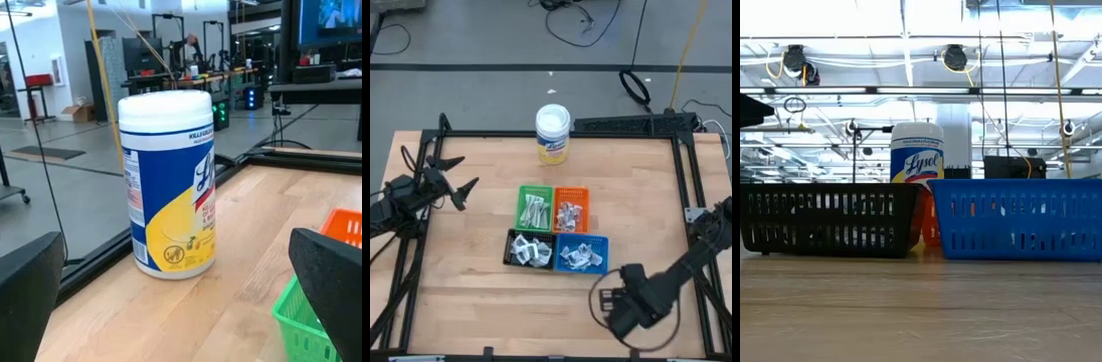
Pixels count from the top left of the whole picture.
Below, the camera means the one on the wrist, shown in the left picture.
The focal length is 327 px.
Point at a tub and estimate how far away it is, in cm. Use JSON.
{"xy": [166, 181], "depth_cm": 32.8}
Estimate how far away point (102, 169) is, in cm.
310.0
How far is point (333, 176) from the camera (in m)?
0.656
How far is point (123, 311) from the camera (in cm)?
35.1
